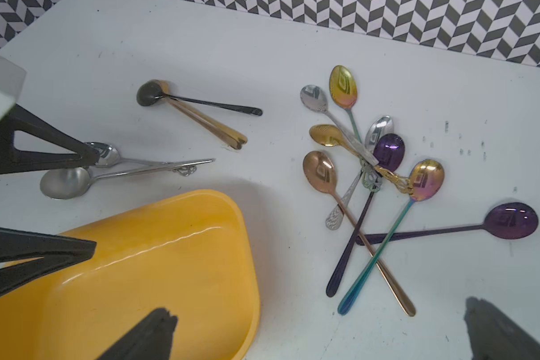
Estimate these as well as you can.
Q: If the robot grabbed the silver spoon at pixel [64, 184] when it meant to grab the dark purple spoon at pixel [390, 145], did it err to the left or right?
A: Left.
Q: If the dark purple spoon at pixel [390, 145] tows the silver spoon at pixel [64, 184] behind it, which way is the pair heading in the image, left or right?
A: Right.
